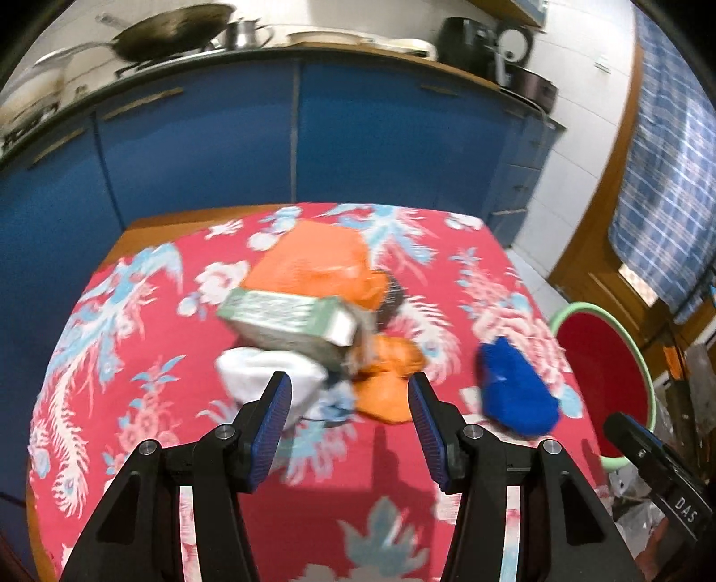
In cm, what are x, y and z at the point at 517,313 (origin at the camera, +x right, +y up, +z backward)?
(18.1, -0.8, -26.5)

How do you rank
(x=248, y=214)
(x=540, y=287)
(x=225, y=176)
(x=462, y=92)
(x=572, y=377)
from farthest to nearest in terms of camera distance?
1. (x=540, y=287)
2. (x=462, y=92)
3. (x=225, y=176)
4. (x=248, y=214)
5. (x=572, y=377)

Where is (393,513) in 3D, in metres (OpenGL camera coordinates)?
(0.026, -0.132, -0.139)

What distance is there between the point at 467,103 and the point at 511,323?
0.690m

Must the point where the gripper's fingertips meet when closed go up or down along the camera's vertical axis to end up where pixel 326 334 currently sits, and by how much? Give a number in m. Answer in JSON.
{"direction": "up", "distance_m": 0.021}

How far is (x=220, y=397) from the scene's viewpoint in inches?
7.15

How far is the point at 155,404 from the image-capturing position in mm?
167

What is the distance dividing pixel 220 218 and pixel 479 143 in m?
0.803

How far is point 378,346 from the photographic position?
0.196 m

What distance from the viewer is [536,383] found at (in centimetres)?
17.5

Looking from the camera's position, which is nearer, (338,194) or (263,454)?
(263,454)

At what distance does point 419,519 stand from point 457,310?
0.192 meters

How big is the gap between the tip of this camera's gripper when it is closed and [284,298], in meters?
0.063

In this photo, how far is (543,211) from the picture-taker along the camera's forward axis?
1.120m

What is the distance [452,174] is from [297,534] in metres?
0.917

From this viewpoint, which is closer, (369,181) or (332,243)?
(332,243)

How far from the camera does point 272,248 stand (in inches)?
8.72

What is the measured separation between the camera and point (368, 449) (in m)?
0.169

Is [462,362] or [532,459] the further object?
[462,362]

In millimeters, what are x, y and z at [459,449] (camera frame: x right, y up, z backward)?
(32, -43, -71)

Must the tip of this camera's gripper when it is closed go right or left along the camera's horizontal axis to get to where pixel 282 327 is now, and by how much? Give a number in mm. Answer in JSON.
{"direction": "left", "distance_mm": 38}

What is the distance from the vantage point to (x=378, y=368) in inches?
7.52

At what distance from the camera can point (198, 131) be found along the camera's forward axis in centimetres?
36.4

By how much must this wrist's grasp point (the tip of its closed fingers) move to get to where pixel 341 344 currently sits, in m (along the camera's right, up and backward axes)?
(-0.005, 0.015, -0.011)

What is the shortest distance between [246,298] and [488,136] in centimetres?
92.3

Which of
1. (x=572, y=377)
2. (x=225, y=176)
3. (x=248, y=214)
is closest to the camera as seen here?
(x=572, y=377)
